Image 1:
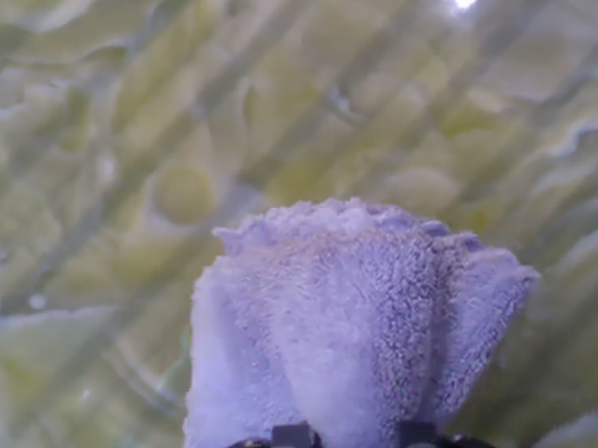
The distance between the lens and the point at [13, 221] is 33.9 cm.
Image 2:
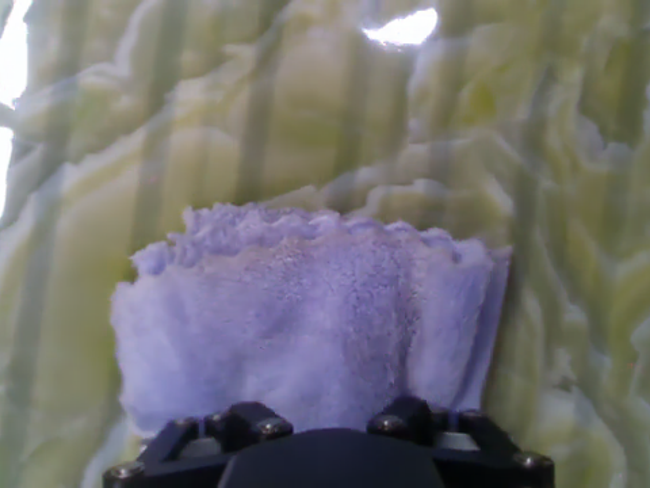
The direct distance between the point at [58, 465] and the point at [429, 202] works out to 19.0 cm.
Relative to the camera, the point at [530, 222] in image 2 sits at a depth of 26.5 cm.
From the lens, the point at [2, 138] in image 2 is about 25.6 cm away.
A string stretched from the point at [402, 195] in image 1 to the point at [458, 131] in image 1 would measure 4.1 cm.
